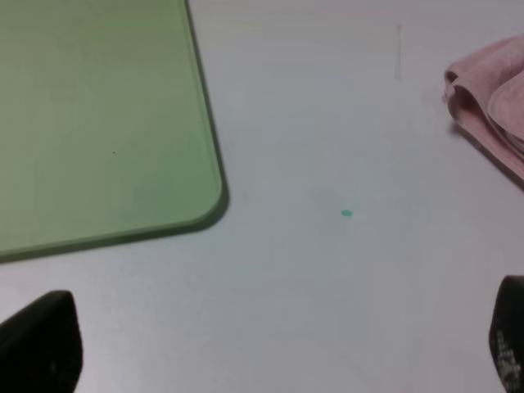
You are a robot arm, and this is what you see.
Dragging the tray @ (99, 123) to the left in the image: away from the centre or toward the centre? -> away from the centre
Which side of centre, left or right, is the only one the part of the towel @ (491, 107) is present in? -> right
